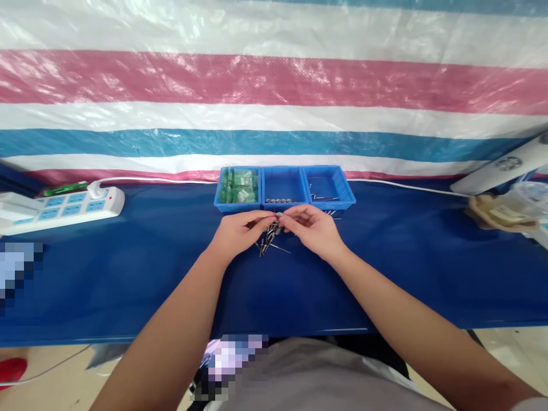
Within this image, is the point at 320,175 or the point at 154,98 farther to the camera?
the point at 320,175

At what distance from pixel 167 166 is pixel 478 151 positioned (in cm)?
69.3

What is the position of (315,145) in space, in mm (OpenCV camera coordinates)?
(91, -174, 393)

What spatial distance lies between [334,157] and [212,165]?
0.293m

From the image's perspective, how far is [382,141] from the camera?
382mm

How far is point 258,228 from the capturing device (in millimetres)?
313

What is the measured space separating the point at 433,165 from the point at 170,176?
24.93 inches

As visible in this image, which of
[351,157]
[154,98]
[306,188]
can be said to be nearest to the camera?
[154,98]

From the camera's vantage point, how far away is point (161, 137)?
34.5cm

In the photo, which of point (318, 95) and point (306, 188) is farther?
point (306, 188)

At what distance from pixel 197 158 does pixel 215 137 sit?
0.082m

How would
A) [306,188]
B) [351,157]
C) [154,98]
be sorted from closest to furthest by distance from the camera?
[154,98]
[306,188]
[351,157]

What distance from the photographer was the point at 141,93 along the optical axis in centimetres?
26.8

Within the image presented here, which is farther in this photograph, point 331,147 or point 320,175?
point 320,175

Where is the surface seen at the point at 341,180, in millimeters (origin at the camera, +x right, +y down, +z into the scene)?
(159, -79, 429)

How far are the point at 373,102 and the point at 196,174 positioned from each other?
41.9 centimetres

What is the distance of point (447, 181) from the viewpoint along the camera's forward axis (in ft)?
1.634

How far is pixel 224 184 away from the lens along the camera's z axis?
1.309 ft

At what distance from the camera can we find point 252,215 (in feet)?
1.004

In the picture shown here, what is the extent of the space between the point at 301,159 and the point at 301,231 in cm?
24.5

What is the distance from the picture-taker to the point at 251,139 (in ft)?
1.197

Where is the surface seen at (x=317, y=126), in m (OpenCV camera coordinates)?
(0.084, -0.203, 0.346)

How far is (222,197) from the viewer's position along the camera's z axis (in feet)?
1.283
